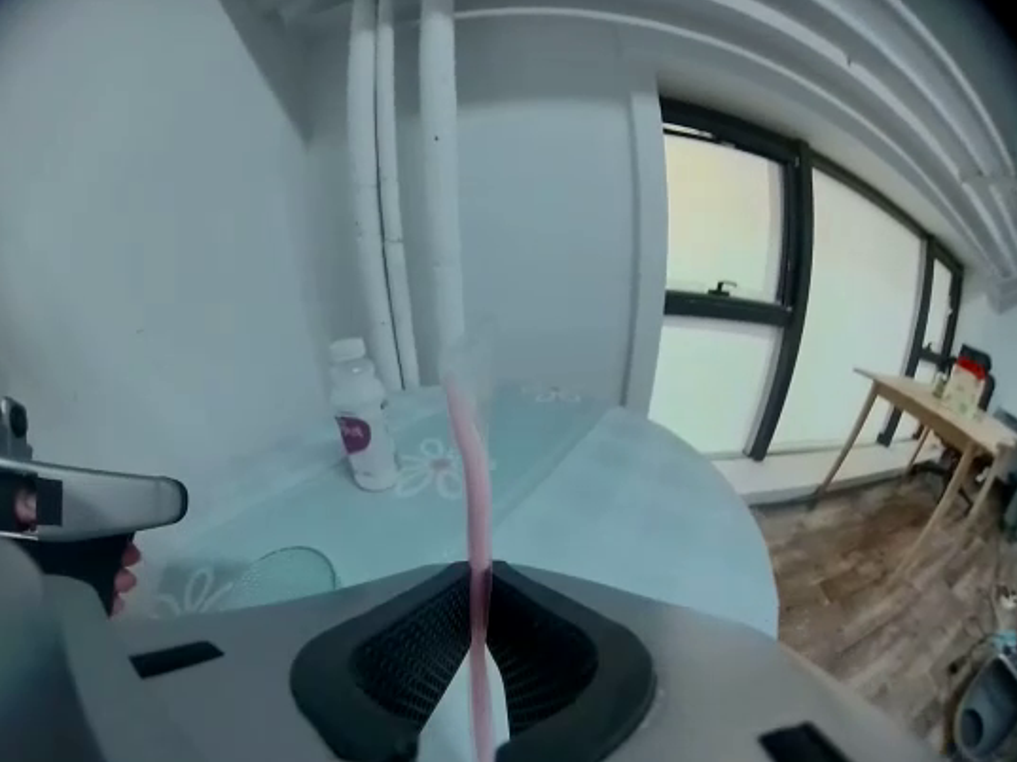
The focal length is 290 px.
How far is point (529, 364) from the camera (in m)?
0.92
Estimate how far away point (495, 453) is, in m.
0.43
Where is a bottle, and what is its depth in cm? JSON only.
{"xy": [356, 393], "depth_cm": 30.7}
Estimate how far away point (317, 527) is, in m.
0.31
